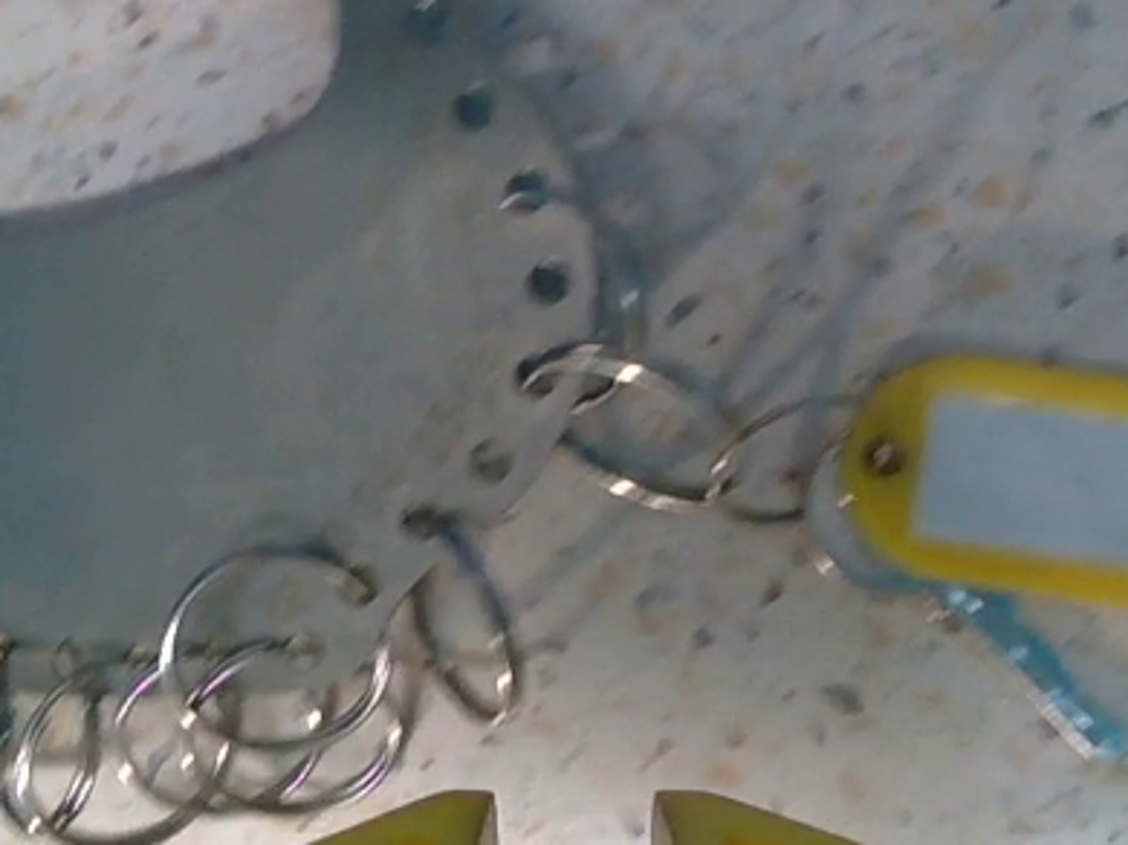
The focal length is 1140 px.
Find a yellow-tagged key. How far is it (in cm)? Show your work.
Position in the image: (1106, 490)
Edges: (1087, 603), (1121, 374)
Apparent span = √((1121 - 1087)² + (603 - 374)²) = 232 px
Real span ≈ 2.2 cm
Depth = focal length · real span / apparent span = 1140 · 2.2 / 232 = 10.8 cm
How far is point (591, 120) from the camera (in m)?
0.118
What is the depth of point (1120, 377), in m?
0.109
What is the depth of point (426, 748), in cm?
12.6
